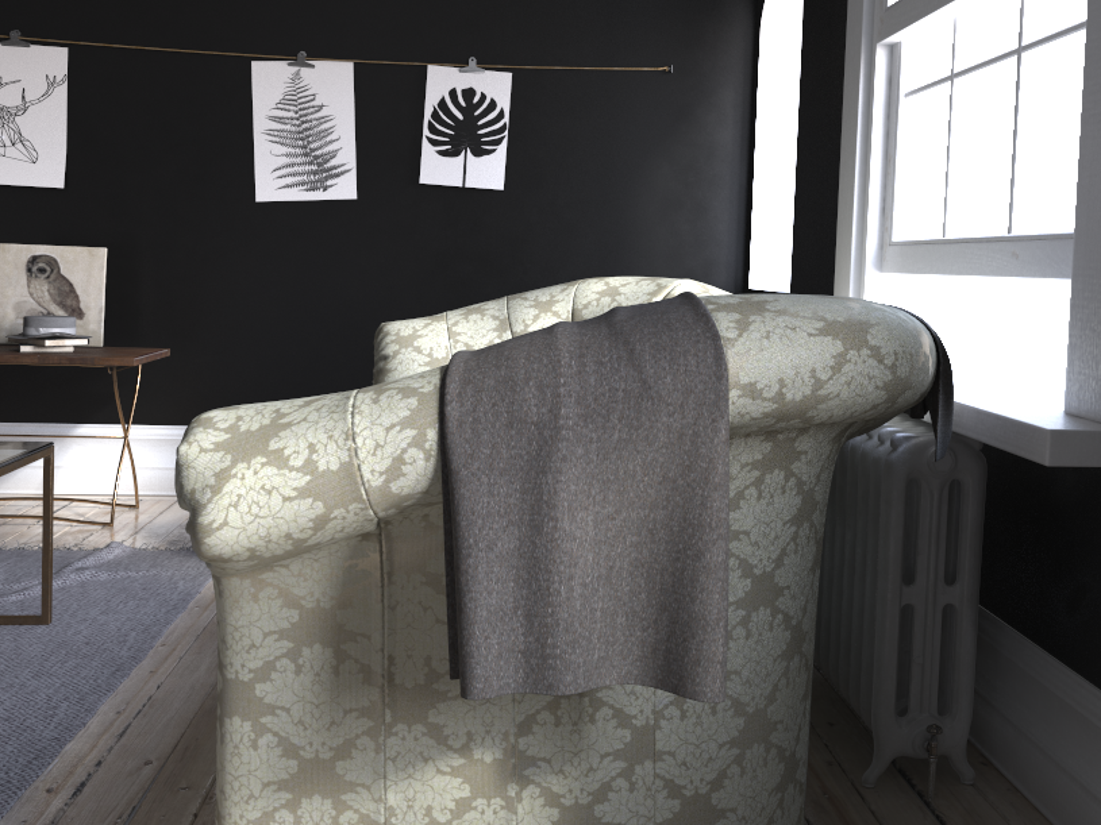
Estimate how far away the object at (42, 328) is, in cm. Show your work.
Edges: (7, 336), (76, 331)
Physical size ≈ 29.1 cm
Size in pixels = √((76 - 7)² + (336 - 331)²) = 69 px
Focal length ≈ 1200 px
Distance from the camera = focal length × physical size / size in pixels = 1200 × 29.1 / 69 = 506.1 cm
